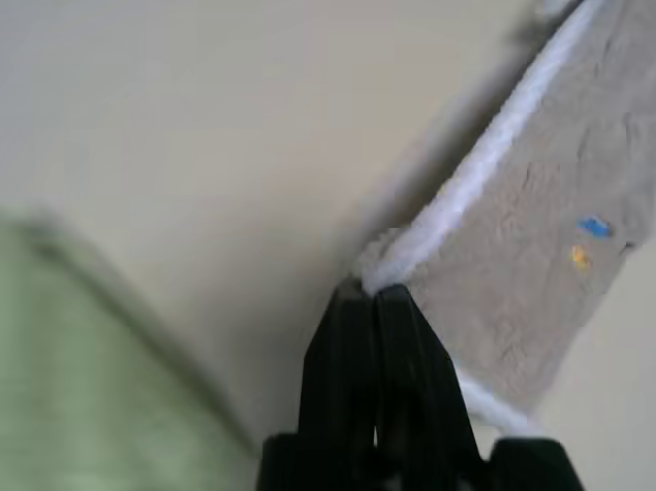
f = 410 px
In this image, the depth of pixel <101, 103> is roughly 25 cm.
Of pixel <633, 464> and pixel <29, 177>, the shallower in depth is pixel <633, 464>.
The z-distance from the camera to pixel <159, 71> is 25 cm.
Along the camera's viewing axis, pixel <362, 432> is 7 cm out.
